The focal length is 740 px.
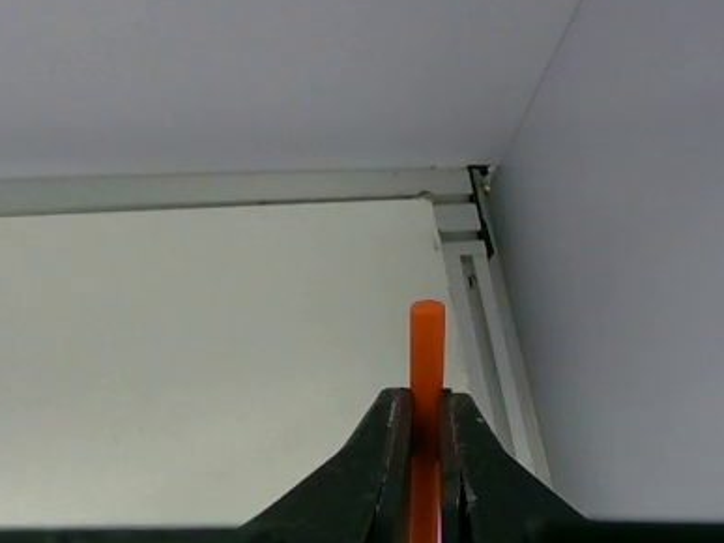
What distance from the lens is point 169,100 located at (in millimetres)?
424

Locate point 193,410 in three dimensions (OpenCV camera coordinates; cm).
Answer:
(-9.0, 7.5, 40.3)

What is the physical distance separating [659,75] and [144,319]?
0.974 ft

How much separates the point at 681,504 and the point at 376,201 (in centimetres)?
26.0

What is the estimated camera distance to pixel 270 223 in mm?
464

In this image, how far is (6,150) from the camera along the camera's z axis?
0.444 m

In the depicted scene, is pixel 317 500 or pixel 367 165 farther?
pixel 367 165

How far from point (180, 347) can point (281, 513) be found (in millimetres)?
347

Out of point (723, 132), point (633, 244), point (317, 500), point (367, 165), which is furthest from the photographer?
point (367, 165)

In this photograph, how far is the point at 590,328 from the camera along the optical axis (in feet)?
1.296

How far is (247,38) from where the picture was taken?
1.285ft

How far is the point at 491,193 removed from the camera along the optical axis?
1.721ft

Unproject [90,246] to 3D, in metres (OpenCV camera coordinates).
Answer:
(-0.156, -0.014, 0.440)

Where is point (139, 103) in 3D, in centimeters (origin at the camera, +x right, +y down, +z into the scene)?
(-12.3, -9.3, 42.4)

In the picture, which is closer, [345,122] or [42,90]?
[42,90]

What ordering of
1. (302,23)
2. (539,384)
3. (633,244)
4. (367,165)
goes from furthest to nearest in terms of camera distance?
(367,165)
(539,384)
(302,23)
(633,244)

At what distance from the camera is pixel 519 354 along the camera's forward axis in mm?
480

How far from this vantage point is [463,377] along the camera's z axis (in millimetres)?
437

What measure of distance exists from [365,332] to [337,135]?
0.127 metres

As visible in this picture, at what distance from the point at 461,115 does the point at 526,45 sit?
0.065 m

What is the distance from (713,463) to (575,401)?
0.397 ft

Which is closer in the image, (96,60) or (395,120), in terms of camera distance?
(96,60)

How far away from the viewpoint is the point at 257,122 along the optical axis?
0.449 meters
